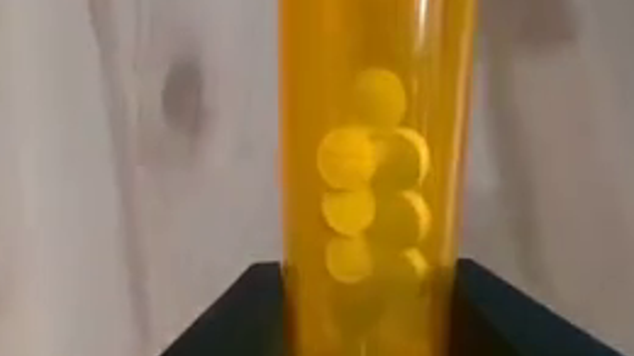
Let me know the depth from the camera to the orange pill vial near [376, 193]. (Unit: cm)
8.9 cm.

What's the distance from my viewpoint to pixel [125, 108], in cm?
30.4 cm.

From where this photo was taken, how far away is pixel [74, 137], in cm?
30.2 cm.

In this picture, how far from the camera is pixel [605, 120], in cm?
29.2 cm.

